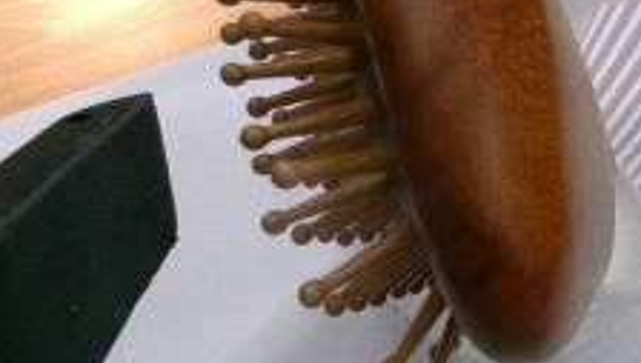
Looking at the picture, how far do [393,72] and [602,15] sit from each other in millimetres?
191

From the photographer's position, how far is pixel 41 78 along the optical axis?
1.000ft

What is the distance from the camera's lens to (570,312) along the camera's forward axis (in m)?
0.061

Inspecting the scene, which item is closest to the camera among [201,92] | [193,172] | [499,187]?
[499,187]

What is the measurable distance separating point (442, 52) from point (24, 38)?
1.004 ft

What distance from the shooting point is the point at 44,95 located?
299 millimetres

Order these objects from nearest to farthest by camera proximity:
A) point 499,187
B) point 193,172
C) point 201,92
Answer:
point 499,187 → point 193,172 → point 201,92

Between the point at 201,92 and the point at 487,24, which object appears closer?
the point at 487,24

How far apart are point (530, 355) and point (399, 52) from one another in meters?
0.033

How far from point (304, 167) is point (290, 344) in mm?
160

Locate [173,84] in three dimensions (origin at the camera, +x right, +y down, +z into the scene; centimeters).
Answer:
(-6.2, -4.2, 28.3)

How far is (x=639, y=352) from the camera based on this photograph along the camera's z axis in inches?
8.95

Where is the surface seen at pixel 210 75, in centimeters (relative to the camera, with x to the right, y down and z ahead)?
(-4.8, -4.7, 28.8)

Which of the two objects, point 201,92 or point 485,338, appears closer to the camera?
point 485,338

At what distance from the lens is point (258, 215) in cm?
25.2

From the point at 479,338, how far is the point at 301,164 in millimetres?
31

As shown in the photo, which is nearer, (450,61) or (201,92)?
(450,61)

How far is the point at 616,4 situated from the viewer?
214 millimetres

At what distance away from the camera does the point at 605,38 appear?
225mm

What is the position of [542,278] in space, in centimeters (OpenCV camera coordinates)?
(2.1, 0.9, 5.5)

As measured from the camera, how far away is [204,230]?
0.812ft

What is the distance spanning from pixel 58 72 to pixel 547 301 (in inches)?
11.52

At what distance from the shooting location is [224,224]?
249 millimetres
